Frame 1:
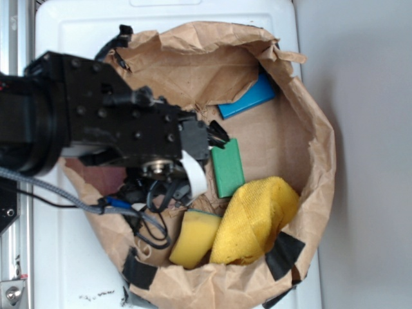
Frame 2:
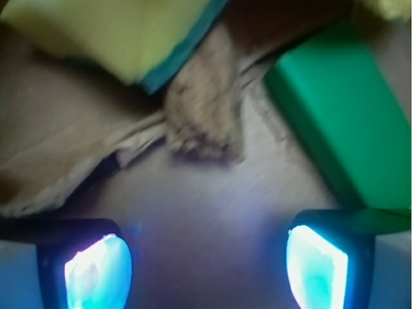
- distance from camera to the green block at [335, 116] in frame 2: 59 millimeters
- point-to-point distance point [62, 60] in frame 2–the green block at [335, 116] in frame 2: 89 millimeters
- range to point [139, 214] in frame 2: 73 millimeters
